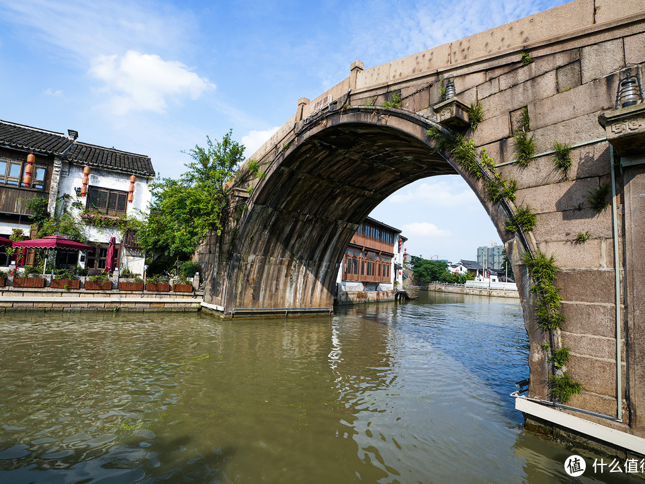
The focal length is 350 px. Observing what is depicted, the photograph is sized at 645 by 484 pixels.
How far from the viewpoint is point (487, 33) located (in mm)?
6523

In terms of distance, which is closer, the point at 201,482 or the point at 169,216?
the point at 201,482

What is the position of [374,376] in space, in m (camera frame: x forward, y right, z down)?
(8.18, 1.20, 3.13)

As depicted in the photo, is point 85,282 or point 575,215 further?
point 85,282

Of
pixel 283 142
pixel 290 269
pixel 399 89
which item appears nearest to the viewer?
pixel 399 89

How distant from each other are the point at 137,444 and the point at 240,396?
6.95 ft

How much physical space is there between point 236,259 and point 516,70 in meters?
12.5

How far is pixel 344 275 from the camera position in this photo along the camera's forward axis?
27790mm

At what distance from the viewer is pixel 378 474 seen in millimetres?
4167

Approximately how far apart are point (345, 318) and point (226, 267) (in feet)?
23.5

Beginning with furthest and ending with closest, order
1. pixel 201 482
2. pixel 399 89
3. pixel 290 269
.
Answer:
pixel 290 269, pixel 399 89, pixel 201 482

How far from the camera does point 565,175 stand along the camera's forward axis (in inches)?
203

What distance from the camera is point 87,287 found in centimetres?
1524

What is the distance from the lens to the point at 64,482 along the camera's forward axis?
358 cm

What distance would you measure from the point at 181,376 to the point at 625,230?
7.86m

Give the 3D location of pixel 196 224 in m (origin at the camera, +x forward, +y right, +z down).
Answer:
(16.03, -5.81, -0.82)

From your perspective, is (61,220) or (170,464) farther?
(61,220)

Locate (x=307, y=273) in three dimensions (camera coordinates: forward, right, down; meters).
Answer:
(18.18, -0.80, 1.62)

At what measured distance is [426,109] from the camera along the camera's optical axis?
7330mm

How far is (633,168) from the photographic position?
447 centimetres

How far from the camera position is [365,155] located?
1300 centimetres

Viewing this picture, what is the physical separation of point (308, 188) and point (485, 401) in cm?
1042

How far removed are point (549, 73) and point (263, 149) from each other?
1116cm
